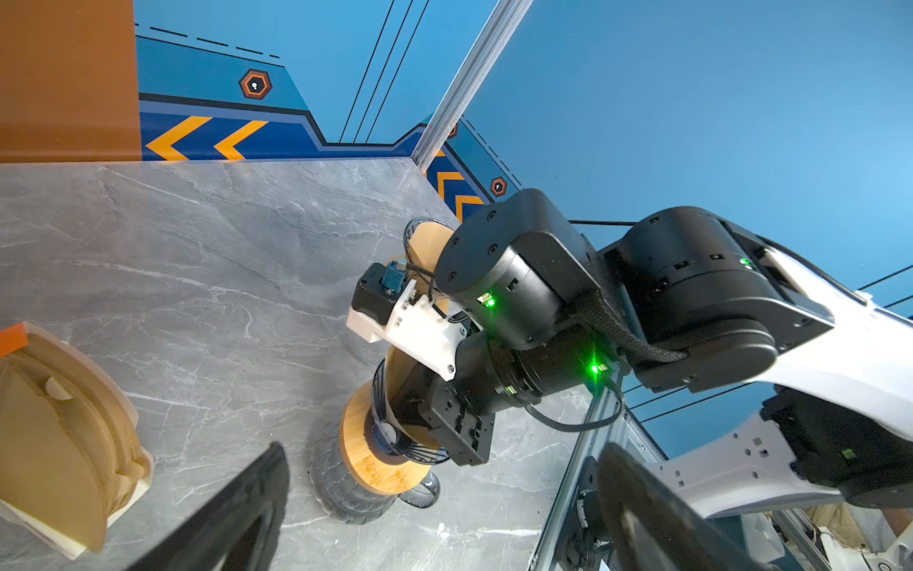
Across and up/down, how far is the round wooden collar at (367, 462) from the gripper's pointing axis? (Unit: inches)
2.6 inches to the left, 6.8 inches down
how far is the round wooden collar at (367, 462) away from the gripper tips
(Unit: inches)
8.8 inches
